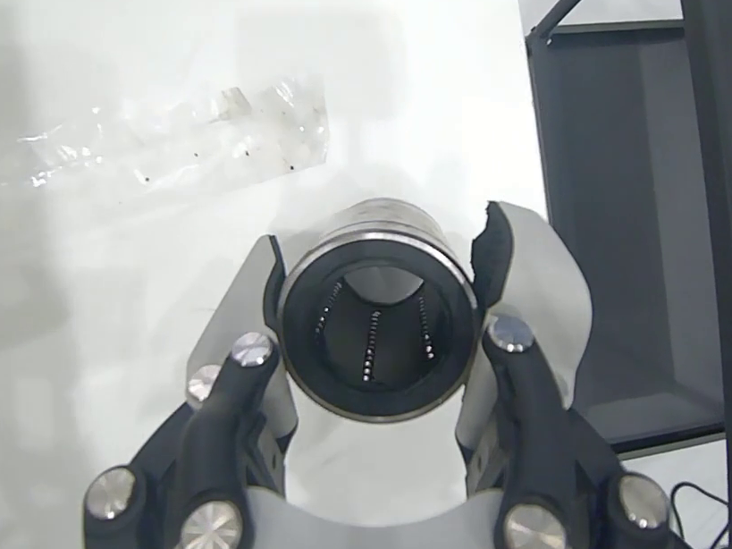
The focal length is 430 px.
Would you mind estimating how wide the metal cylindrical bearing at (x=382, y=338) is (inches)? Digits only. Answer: 1.9
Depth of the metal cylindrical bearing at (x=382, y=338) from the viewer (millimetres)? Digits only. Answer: 128
